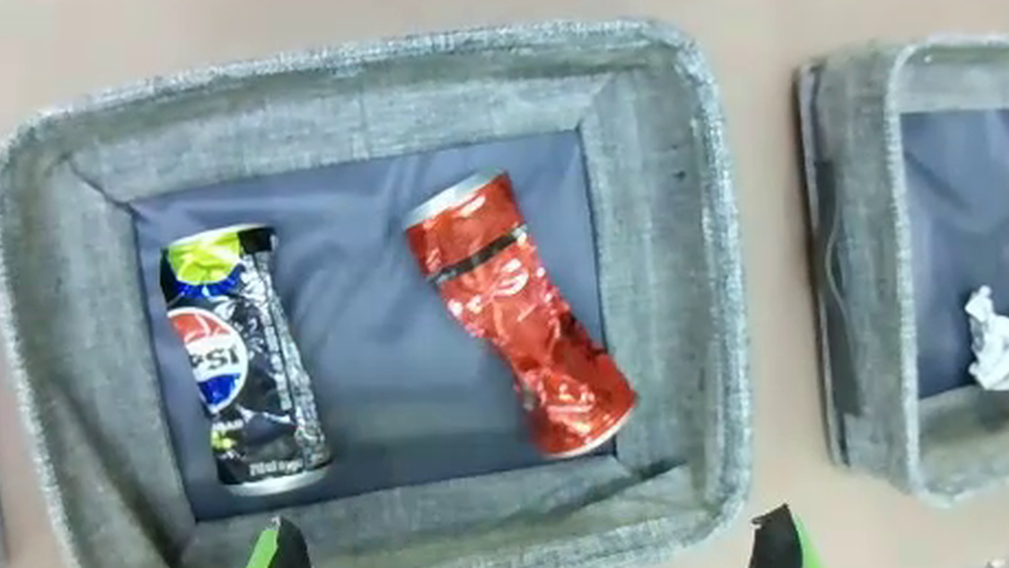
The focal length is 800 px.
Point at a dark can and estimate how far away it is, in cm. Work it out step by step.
Pixel: (216, 275)
Edge pixels: (210, 230), (277, 491)
Apparent span = sqrt((277 - 210)^2 + (491 - 230)^2) = 269 px
True span ≈ 11.0 cm
Depth = focal length * true span / apparent span = 800 * 11.0 / 269 = 32.7 cm
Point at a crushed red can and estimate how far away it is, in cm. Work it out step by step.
Pixel: (468, 237)
Edge pixels: (445, 190), (594, 445)
Apparent span = sqrt((594 - 445)^2 + (445 - 190)^2) = 295 px
True span ≈ 12.3 cm
Depth = focal length * true span / apparent span = 800 * 12.3 / 295 = 33.4 cm
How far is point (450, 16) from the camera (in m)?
0.355
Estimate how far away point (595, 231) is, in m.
0.370
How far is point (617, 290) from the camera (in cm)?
37.3
